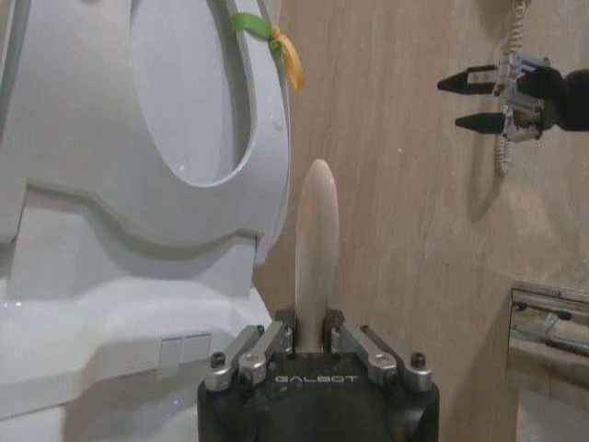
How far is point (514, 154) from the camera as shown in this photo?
23.81 inches

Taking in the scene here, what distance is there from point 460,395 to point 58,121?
72.9 cm

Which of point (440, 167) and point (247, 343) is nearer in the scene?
point (247, 343)

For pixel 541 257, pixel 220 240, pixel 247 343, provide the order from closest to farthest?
pixel 247 343 → pixel 220 240 → pixel 541 257

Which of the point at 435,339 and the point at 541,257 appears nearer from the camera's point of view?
the point at 541,257

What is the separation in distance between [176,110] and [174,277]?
185 millimetres

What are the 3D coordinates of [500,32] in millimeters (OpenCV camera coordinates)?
(454, -316, 651)

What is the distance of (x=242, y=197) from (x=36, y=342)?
27.9cm

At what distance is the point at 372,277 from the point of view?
0.742 meters

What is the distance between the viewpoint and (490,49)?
25.87 inches

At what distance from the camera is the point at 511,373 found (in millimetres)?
560

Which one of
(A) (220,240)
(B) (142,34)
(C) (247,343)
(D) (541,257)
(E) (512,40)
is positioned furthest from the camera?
(E) (512,40)

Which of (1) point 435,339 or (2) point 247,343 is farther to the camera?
(1) point 435,339

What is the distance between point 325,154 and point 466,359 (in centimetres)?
52.9

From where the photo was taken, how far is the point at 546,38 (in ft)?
1.975

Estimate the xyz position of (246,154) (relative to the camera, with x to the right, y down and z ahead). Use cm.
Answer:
(-7.8, -8.2, 47.0)

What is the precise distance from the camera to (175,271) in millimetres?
442

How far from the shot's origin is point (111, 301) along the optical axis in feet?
1.130

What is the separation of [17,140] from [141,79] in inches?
6.46

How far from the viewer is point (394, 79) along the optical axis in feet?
2.558

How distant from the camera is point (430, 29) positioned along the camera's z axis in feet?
2.434

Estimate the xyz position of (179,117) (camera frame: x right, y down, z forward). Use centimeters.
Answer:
(-17.2, -11.7, 43.9)

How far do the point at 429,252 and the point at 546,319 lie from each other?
22.3 cm
